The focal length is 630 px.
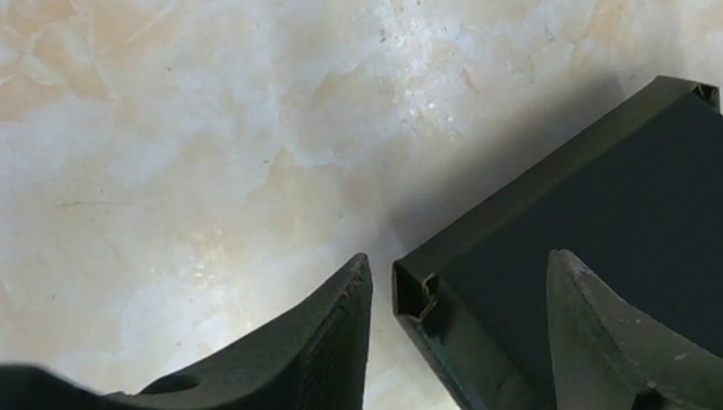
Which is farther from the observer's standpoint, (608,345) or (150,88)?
(150,88)

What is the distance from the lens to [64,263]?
20.4cm

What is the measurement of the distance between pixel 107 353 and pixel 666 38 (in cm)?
24.6

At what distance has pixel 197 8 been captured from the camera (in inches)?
7.70

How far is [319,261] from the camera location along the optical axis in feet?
0.756

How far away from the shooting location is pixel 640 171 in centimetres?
20.6

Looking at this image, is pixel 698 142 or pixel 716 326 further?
pixel 698 142

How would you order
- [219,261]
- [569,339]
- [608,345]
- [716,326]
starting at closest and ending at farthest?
[608,345], [569,339], [716,326], [219,261]

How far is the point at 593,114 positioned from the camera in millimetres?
253

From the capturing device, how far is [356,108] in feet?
0.720

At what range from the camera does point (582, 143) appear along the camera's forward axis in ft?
0.755

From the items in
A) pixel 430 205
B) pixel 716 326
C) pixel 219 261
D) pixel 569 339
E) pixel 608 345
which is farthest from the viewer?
pixel 430 205

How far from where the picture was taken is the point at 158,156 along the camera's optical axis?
20.4cm

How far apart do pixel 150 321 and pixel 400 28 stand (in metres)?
0.127

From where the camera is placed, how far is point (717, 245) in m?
0.185

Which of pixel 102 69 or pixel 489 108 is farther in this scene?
pixel 489 108

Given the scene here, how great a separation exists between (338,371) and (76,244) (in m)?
0.126

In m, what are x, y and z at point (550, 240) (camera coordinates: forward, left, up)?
(0.203, -0.063, -0.012)

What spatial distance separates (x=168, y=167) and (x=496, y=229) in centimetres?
10.6

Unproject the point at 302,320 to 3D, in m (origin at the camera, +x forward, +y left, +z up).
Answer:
(0.104, 0.009, -0.018)

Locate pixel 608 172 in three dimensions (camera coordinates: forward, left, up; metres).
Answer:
(0.209, -0.086, 0.011)

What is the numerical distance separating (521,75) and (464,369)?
0.112 m
